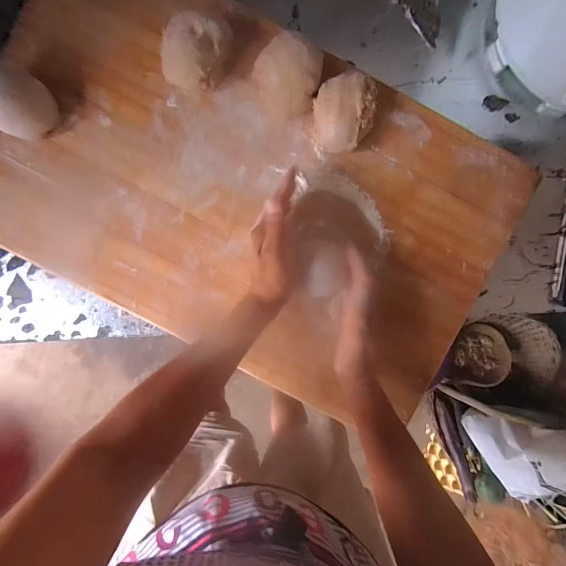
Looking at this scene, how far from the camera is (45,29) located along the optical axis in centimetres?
39.0

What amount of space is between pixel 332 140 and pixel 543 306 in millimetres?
375

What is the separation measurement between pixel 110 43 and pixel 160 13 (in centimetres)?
7.2

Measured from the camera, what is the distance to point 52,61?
15.29 inches

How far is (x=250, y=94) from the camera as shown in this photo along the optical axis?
40.9 cm

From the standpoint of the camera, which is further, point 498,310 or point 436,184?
point 498,310

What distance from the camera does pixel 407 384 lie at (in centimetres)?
41.2

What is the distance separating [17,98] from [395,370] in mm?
548

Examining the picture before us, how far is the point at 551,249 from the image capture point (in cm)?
43.7

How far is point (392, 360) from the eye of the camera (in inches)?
16.10

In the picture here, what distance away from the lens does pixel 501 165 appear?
1.318 feet

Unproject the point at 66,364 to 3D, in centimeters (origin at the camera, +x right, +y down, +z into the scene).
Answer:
(-83.9, 31.7, 122.6)

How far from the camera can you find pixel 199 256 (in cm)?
40.2

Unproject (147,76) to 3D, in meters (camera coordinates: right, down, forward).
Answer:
(-0.169, -0.257, 0.394)

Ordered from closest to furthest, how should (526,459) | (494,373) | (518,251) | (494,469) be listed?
1. (518,251)
2. (526,459)
3. (494,469)
4. (494,373)

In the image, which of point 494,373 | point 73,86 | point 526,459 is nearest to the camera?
point 73,86

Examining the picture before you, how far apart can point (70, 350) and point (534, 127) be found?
4.879ft

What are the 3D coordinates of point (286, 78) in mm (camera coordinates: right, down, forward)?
(4, -230, 357)

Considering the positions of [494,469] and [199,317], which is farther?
[494,469]

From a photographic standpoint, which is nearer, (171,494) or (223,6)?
(223,6)

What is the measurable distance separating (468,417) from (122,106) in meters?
1.262

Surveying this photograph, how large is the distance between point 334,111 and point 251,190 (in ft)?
0.433

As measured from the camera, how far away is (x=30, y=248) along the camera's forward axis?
41.6cm
